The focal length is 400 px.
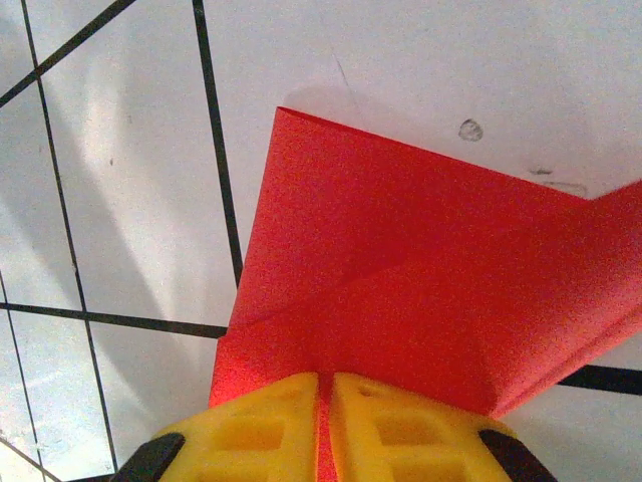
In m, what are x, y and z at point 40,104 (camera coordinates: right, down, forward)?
(-0.114, -0.057, 0.160)

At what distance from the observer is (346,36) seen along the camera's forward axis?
77 mm

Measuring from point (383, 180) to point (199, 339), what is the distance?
0.079 metres

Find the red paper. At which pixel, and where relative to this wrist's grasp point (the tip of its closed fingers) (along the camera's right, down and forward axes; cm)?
[401, 272], offset (1.3, -2.9, -1.7)

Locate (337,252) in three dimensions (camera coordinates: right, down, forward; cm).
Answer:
(0.4, 0.2, 8.4)

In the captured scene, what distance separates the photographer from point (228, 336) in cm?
10.6

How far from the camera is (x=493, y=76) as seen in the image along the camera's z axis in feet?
0.208

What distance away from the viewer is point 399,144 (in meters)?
0.074

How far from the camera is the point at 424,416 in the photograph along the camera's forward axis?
0.226 feet

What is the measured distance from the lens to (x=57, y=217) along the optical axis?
0.167m

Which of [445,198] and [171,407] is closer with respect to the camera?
[445,198]

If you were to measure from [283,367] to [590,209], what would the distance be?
7.1 centimetres

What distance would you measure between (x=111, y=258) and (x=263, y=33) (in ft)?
0.329

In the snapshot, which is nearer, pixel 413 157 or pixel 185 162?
pixel 413 157

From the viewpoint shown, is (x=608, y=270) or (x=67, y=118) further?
(x=67, y=118)

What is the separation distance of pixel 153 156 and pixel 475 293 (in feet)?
0.327

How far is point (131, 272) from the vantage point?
0.138 m

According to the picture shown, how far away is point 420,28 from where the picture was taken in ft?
0.225
